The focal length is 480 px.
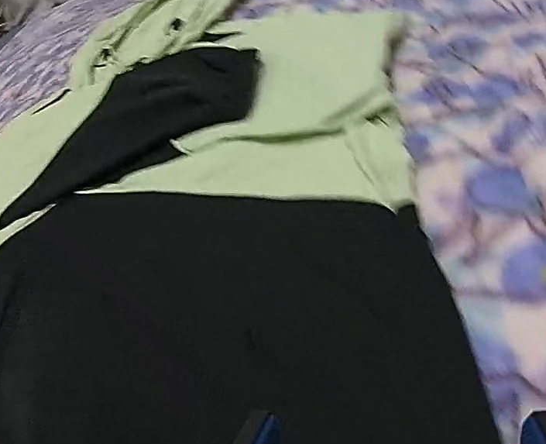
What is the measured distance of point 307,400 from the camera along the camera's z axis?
0.570ft

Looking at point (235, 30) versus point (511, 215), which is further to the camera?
point (235, 30)

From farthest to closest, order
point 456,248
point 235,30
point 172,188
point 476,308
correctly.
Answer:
1. point 235,30
2. point 172,188
3. point 456,248
4. point 476,308

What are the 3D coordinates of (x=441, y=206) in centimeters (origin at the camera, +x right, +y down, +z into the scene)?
(9.1, -1.0, 24.8)

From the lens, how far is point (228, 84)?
16.48 inches

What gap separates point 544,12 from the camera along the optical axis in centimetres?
38.7

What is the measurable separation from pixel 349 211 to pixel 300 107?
0.448 ft

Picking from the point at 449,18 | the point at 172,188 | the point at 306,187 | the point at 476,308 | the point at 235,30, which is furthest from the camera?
the point at 235,30

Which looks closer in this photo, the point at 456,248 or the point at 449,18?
the point at 456,248

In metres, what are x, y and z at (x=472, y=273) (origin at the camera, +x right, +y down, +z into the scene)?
(0.092, 0.023, 0.206)

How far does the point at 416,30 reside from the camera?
1.398ft

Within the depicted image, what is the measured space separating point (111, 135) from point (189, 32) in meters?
0.203

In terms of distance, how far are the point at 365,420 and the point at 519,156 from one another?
0.601 feet

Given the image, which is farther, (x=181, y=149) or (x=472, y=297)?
(x=181, y=149)

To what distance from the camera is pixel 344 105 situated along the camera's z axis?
0.329 meters

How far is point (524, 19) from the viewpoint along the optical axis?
15.14 inches

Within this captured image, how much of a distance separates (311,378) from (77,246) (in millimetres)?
219

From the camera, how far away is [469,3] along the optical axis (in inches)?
17.34

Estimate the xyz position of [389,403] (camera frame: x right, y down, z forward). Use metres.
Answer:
(0.041, 0.066, 0.161)

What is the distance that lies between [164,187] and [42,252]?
0.113 m

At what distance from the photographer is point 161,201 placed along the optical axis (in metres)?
0.320

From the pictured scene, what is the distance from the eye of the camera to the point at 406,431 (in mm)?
151

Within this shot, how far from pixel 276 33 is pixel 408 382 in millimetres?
418
